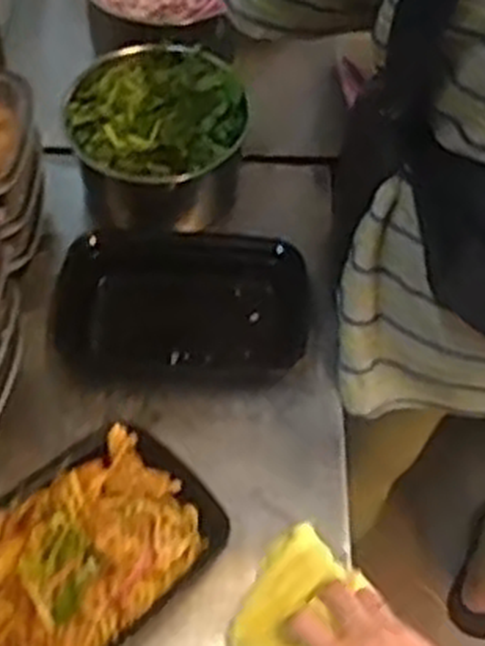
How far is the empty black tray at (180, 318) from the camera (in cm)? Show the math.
Edges: (53, 301), (312, 315)
True span ~ 22.0 cm
Span in pixels = sqrt((312 - 53)**2 + (315 - 301)**2) = 259 px
Focal length ~ 930 px
Depth = focal length * true span / span in pixels = 930 * 22.0 / 259 = 79.0 cm
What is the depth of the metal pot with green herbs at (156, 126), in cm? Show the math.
Edges: (156, 43), (156, 230)
True span ~ 17.1 cm
Span in pixels = 230 - 43 = 187 px
Depth = focal length * true span / span in pixels = 930 * 17.1 / 187 = 85.0 cm
